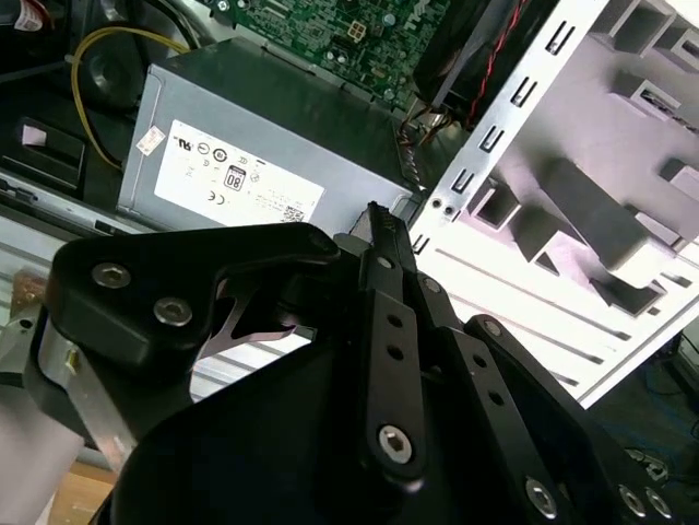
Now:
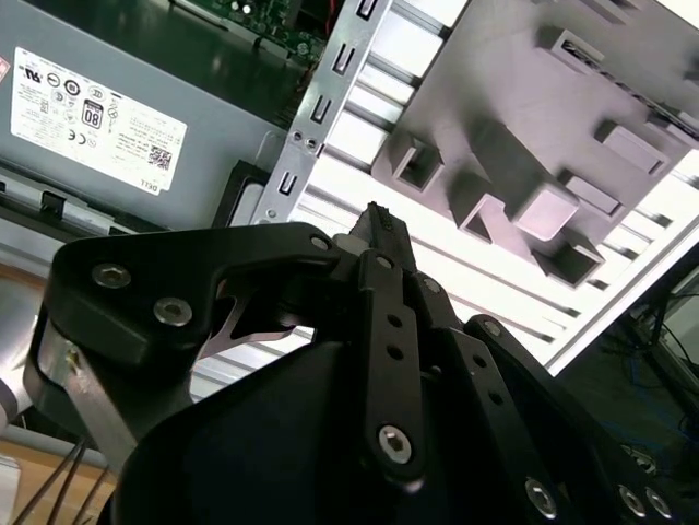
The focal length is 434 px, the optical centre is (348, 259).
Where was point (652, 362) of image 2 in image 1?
[673, 372]
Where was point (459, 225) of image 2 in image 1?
[529, 259]
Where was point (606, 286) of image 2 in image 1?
[658, 311]
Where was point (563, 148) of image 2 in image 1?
[627, 185]
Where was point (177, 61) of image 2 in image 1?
[309, 126]
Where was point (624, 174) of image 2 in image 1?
[685, 209]
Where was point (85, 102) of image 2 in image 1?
[230, 167]
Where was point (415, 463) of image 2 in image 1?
on the gripper
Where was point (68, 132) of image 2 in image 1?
[209, 194]
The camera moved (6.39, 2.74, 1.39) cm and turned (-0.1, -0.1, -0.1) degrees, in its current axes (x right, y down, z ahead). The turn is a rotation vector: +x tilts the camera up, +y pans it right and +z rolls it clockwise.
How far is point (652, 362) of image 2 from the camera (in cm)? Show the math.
In image 1: (673, 372)
Lens distortion: small
Corrected for the turn = (673, 372) rotated by (0.1, 0.1, 0.1) degrees = (674, 372)
Shift in x = 674 - 652 = 22 px
Pixels from centre = 674 - 348 = 326 px
Depth = (focal length * move right - pixels from centre * move ahead) / shift = (434 * 6.39 - 326 * 1.39) / 22 = (2773.26 - 453.14) / 22 = 2320.12 / 22 = 105.5 cm
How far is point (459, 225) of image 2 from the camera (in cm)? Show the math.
In image 1: (529, 259)
Lens distortion: small
Corrected for the turn = (529, 259) rotated by (0.1, 0.1, 0.1) degrees = (530, 259)
Shift in x = 530 - 459 = 71 px
Pixels from centre = 530 - 348 = 182 px
Depth = (focal length * move right - pixels from centre * move ahead) / shift = (434 * 6.39 - 182 * 1.39) / 71 = (2773.26 - 252.98) / 71 = 2520.28 / 71 = 35.5 cm
